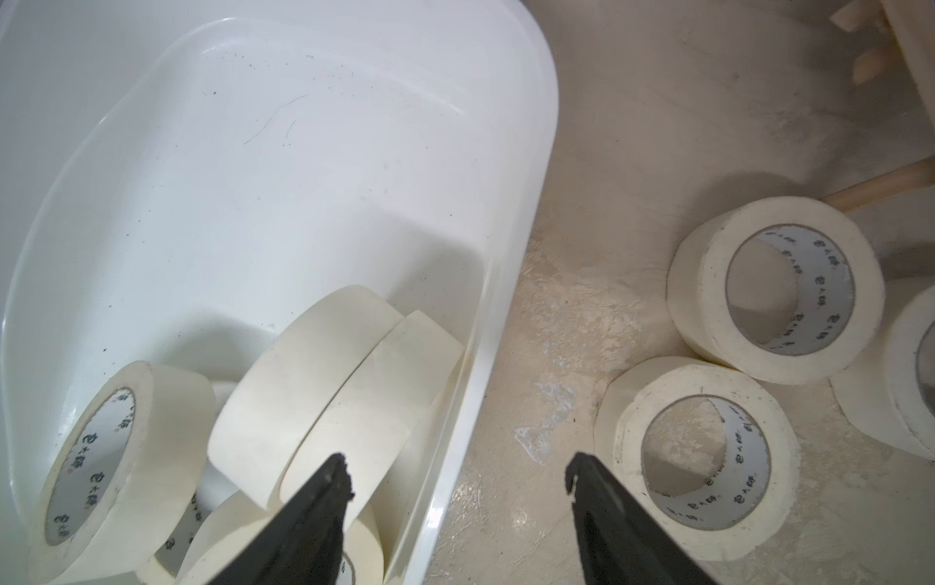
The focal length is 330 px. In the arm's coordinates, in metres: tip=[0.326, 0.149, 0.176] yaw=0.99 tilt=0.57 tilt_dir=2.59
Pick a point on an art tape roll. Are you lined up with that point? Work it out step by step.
Art tape roll: pixel (829, 332)
Spot straight below the gripper: (467, 415)
Error right in the image ≈ 0.238 m
Error up in the image ≈ 0.038 m
Image right, in the arm's axes = (cos(yaw), sin(yaw)) = (cos(0.99), sin(0.99)) = (0.549, 0.836)
Image up, in the arm's axes = (-sin(yaw), cos(yaw)) = (-0.836, 0.549)
Move = error right × image right + error up × image up = 0.238 × (0.549, 0.836) + 0.038 × (-0.836, 0.549) = (0.099, 0.220) m
Goal = tip + move = (0.326, 0.149) + (0.099, 0.220) = (0.425, 0.369) m
Length of the move = √(0.099² + 0.220²) = 0.241 m
Lined up (within 0.02 m)? 0.241 ≥ 0.02, so no
